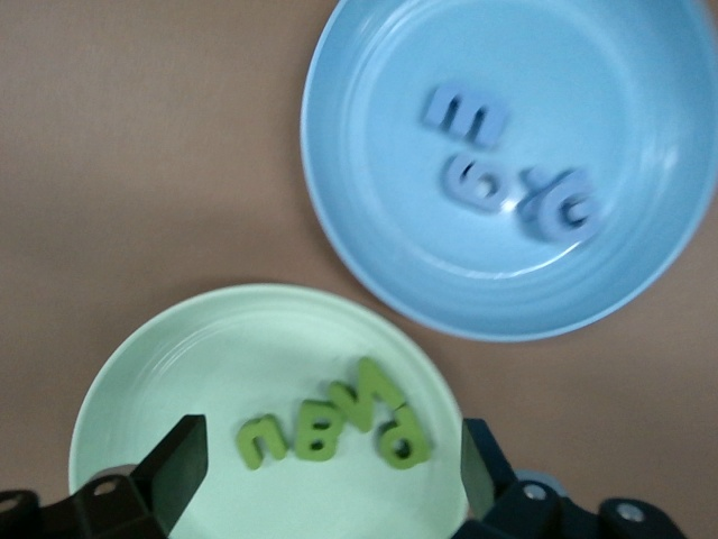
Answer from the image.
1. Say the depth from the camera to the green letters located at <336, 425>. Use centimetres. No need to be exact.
Its depth is about 23 cm.
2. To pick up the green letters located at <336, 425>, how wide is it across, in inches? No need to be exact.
roughly 1 in
